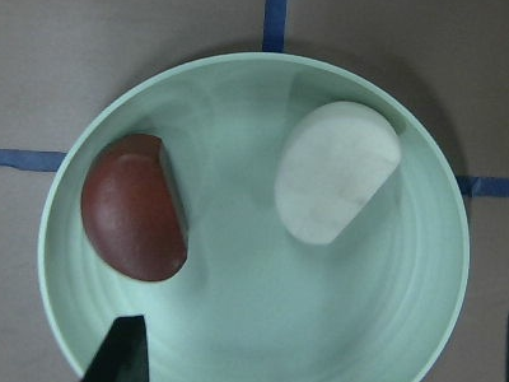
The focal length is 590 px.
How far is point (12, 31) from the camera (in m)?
0.273
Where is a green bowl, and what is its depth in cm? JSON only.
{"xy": [271, 326], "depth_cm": 30.4}
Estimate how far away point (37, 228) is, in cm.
29.3
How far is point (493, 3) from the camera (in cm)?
27.8
